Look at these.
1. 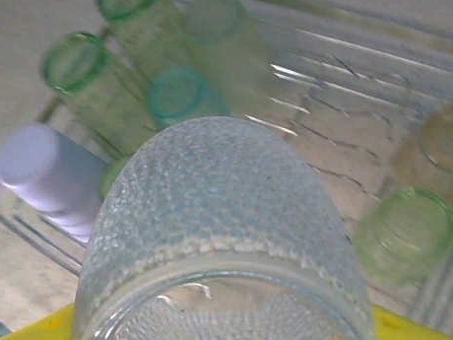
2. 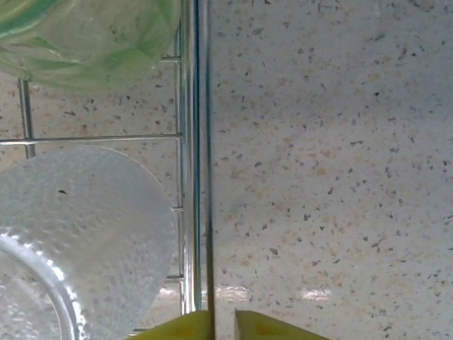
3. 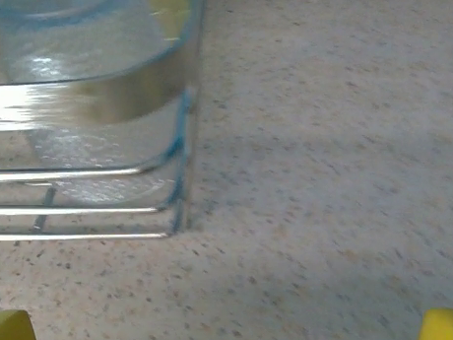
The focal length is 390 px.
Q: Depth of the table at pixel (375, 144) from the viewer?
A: 22.0 centimeters
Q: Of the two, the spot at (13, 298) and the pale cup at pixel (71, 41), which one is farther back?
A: the spot at (13, 298)
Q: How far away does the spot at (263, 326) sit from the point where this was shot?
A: 15.9 centimeters
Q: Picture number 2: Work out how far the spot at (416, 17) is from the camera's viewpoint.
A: 16.9 centimeters
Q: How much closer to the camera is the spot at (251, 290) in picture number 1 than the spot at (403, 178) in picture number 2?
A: 11.4 centimeters
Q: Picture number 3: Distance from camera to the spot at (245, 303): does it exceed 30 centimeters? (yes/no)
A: no
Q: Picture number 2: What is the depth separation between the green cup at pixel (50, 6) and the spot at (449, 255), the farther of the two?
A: 10.7 centimeters
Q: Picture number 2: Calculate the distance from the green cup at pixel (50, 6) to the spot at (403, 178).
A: 16.1 centimeters
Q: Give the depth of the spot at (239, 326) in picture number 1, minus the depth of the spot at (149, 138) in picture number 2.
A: -11.2 centimeters
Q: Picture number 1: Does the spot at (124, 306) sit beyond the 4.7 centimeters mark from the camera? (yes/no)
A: yes
